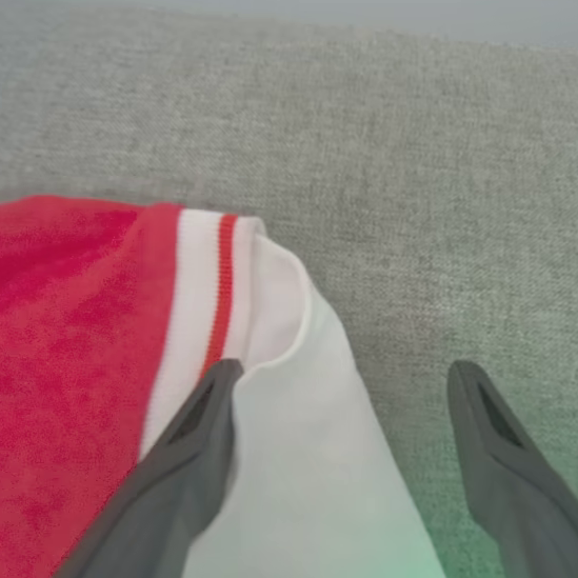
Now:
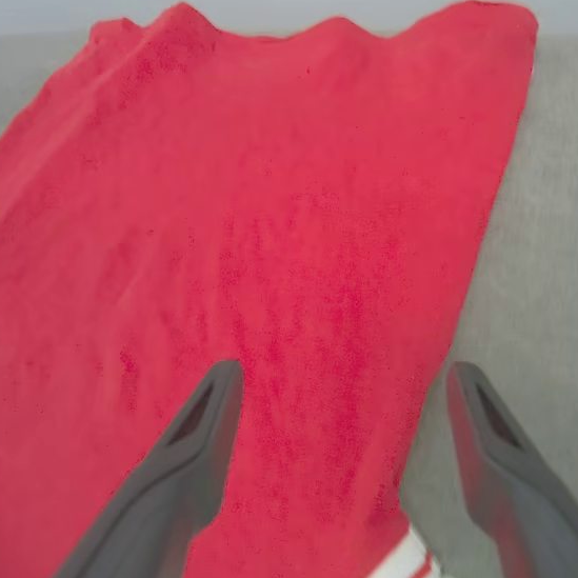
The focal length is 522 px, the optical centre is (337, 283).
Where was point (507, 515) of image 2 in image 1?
on the gripper
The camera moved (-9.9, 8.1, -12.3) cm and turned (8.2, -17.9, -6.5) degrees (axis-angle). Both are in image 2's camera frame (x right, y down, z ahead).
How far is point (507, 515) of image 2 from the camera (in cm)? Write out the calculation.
In image 1: it moves with the camera, so can't triangulate
Depth by eye ≈ 7.6 cm
